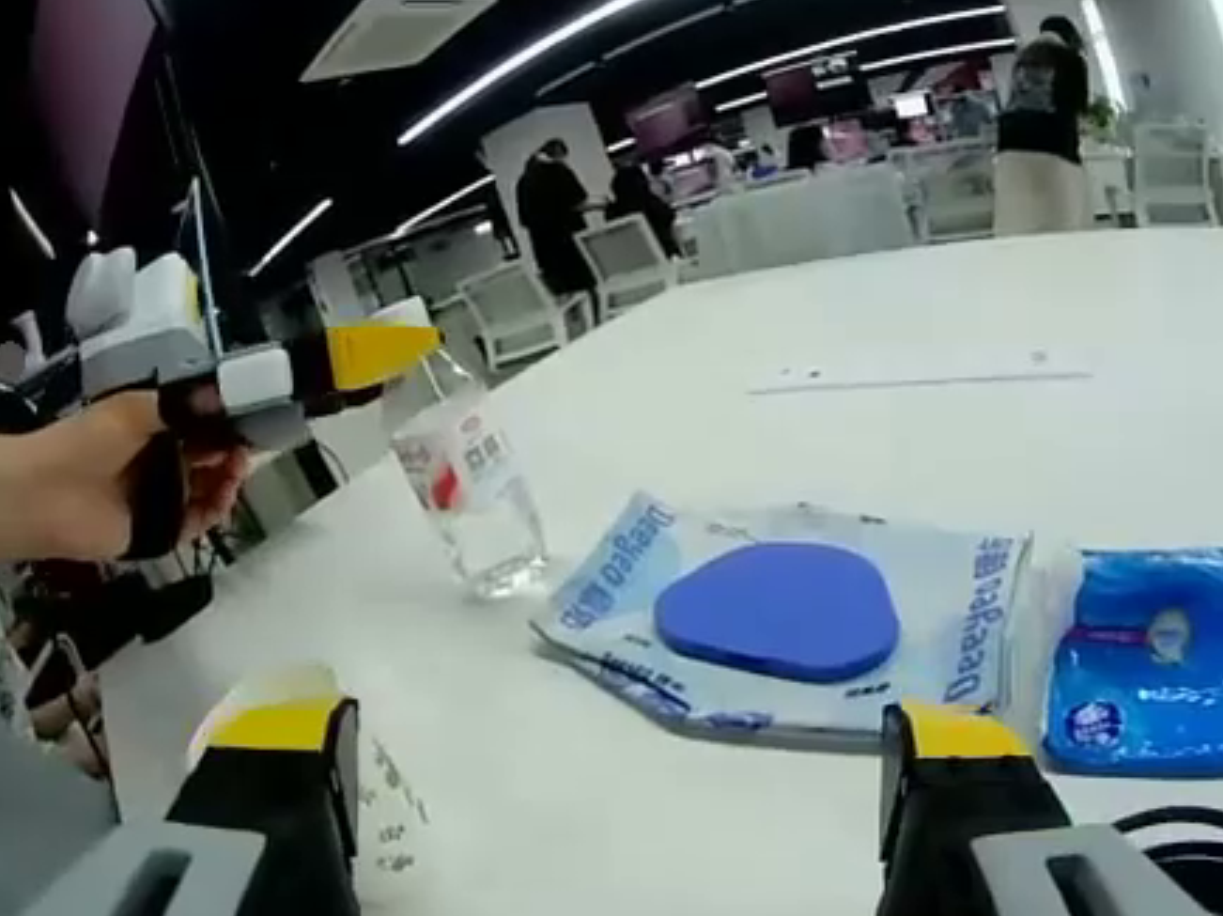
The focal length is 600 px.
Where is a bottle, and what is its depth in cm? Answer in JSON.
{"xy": [457, 460], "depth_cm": 30.4}
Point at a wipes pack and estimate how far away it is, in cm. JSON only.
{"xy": [953, 579], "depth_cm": 20.9}
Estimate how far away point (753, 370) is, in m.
0.56
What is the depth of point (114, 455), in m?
0.19
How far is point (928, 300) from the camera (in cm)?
59.0
